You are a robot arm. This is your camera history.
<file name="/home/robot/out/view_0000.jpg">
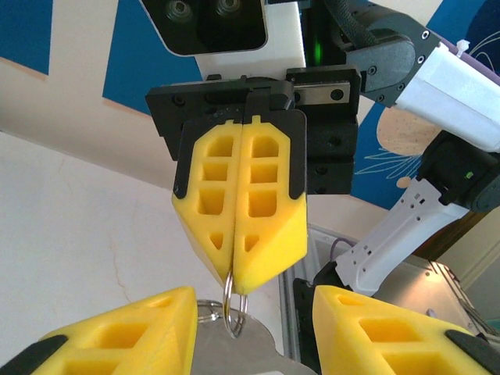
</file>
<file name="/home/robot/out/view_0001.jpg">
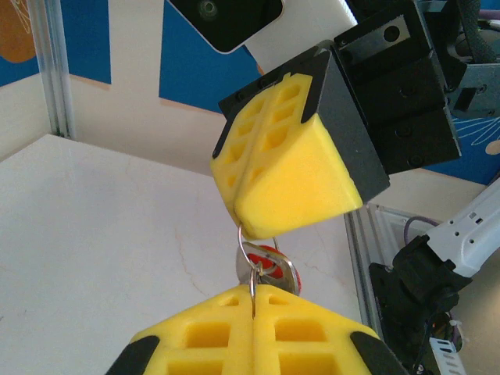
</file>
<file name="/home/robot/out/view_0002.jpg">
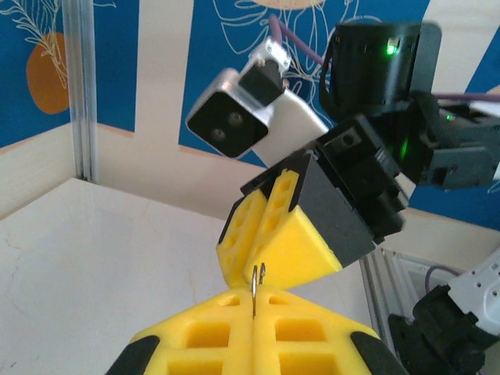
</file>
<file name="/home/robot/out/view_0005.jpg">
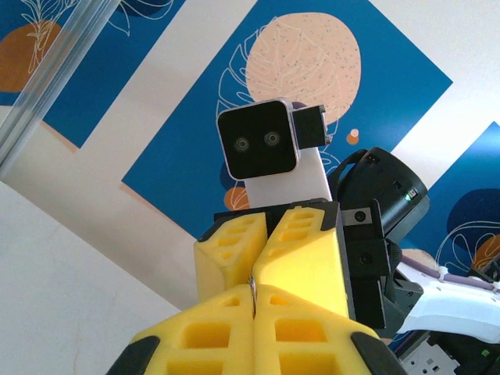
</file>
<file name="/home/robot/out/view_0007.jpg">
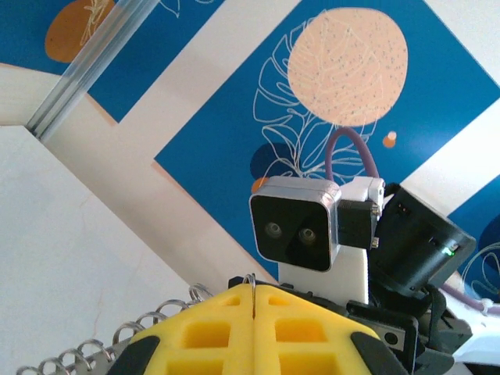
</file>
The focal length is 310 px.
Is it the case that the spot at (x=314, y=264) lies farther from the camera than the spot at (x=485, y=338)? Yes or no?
no

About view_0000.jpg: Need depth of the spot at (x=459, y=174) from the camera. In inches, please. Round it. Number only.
14

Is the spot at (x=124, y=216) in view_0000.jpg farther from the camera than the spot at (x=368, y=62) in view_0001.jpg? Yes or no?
yes

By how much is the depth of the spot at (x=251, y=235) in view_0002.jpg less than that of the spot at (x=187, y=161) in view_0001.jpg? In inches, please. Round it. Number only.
24

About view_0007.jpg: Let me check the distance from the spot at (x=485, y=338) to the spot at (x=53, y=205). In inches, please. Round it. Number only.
25

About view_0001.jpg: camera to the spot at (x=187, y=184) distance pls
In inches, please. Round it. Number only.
26

